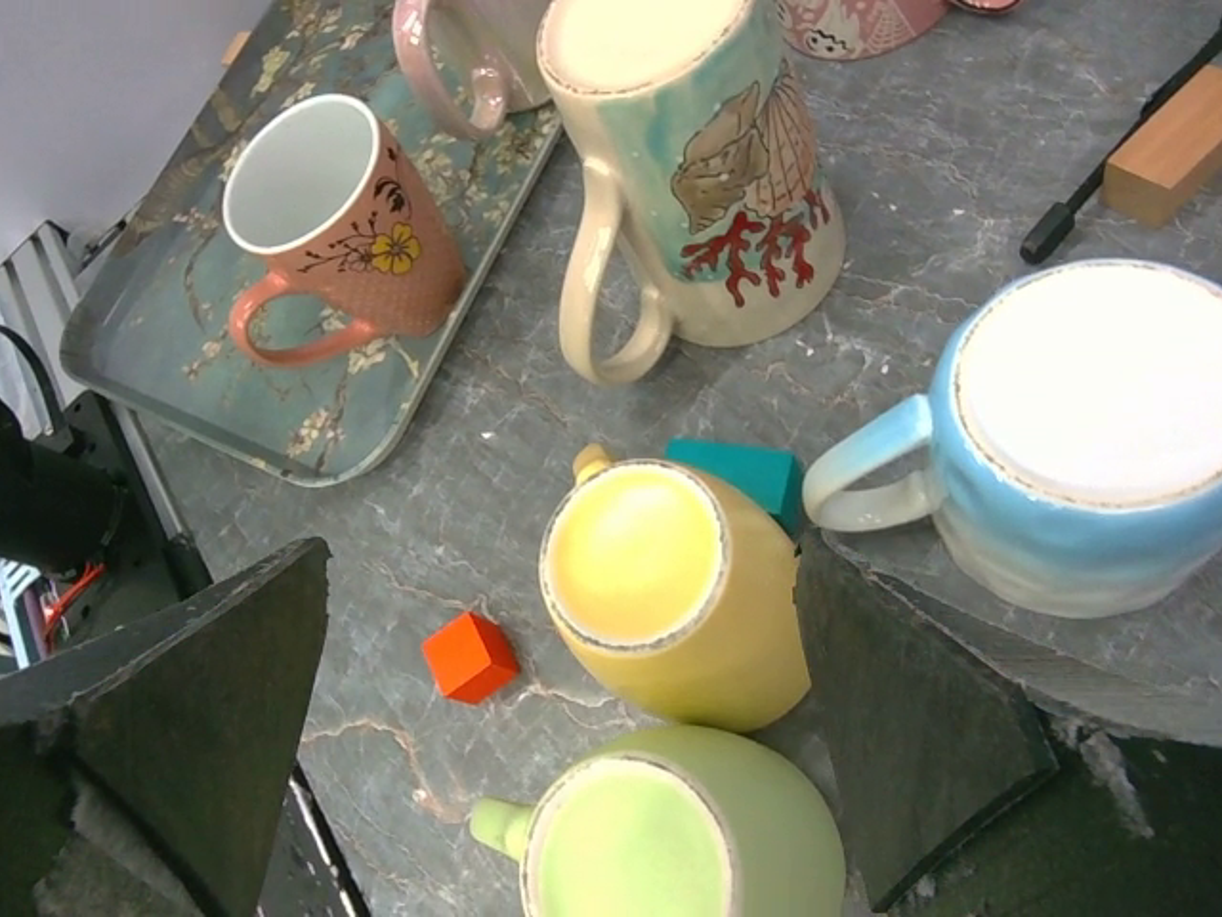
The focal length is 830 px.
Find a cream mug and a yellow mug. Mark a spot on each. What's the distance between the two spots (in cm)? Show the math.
Cream mug: at (676, 94), depth ≈ 24.8 cm
Yellow mug: at (665, 554), depth ≈ 22.6 cm
Difference across the image ≈ 13.6 cm
Depth difference = 24.8 - 22.6 = 2.2 cm
Total distance = sqrt(difference across the image^2 + depth difference^2) = sqrt(13.6^2 + 2.2^2) = 13.8 cm
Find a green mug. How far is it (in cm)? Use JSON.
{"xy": [682, 830], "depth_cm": 19.8}
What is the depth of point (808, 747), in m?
0.29
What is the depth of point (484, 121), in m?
0.42
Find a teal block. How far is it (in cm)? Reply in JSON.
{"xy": [760, 469], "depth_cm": 30.7}
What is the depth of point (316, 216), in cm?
37.9
